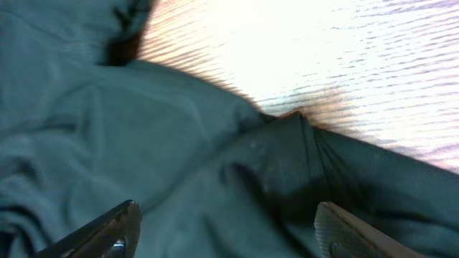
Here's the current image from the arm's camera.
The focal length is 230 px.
What's the straight-line gap from fingertip to the grey garment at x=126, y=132? Answer in centimeters.
Around 17 cm, I'd say.
What's the straight-line gap from fingertip to the wood grain? Answer in centimeters.
Around 13 cm, I'd say.
